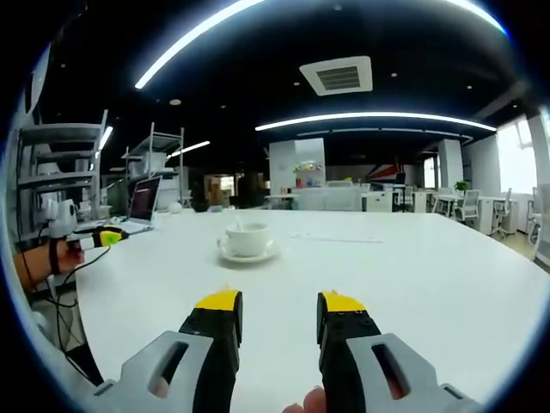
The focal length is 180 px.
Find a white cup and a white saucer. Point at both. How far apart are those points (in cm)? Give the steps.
White cup: at (249, 240), depth ~ 35.9 cm
White saucer: at (268, 253), depth ~ 38.9 cm
Difference across the image ~ 5.0 cm
Depth difference = 38.9 - 35.9 = 3.0 cm
Total distance = sqrt(difference across the image**2 + depth difference**2) = sqrt(5.0**2 + 3.0**2) = 5.8 cm
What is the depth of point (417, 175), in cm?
438.3
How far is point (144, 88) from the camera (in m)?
1.820
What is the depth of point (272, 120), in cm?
394.9
